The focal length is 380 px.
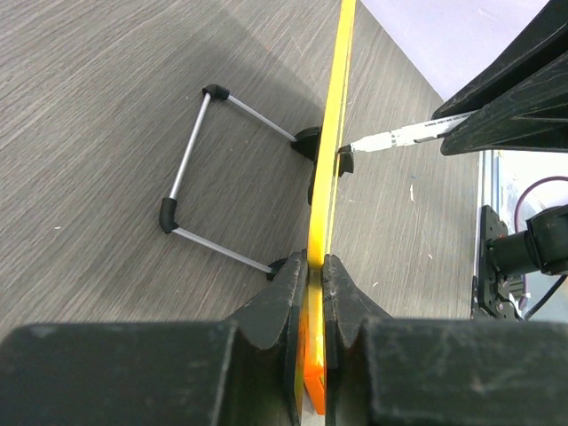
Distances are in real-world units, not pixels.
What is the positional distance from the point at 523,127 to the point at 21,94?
305 millimetres

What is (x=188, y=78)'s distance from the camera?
35.2cm

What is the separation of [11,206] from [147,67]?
0.511ft

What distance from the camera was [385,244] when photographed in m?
0.435

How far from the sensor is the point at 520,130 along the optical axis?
0.620 feet

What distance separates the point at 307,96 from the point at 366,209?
148 millimetres

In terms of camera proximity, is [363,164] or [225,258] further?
[363,164]

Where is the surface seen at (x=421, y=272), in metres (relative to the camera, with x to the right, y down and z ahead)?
(0.169, 0.074, 0.459)

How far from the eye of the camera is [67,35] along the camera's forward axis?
0.980 ft

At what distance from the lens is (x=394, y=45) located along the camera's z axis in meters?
0.644

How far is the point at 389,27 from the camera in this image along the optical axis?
0.654 m

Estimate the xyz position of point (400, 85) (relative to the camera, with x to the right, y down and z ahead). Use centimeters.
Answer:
(18.9, -20.6, 60.5)

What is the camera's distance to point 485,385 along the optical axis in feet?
0.098

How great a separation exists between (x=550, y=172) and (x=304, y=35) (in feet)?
2.063

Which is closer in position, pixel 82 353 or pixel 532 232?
pixel 82 353

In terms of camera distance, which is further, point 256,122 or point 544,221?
point 544,221

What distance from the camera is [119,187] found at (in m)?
0.280
